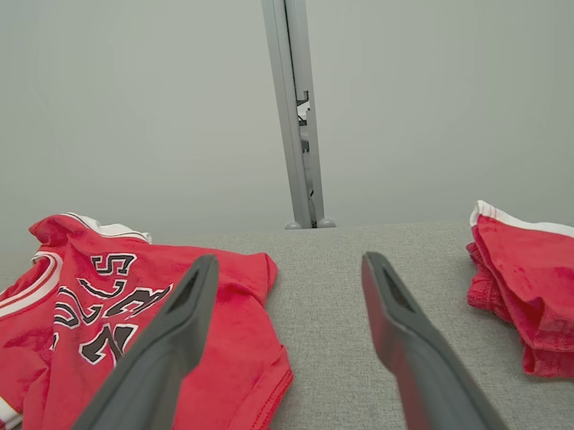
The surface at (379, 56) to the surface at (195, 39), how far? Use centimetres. 32.5cm
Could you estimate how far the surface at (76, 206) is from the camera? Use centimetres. 77.8cm
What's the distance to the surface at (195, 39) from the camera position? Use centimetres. 61.7cm
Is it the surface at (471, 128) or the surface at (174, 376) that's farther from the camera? the surface at (471, 128)
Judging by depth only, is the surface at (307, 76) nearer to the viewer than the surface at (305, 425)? no
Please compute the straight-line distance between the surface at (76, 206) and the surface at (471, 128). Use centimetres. 82.2cm
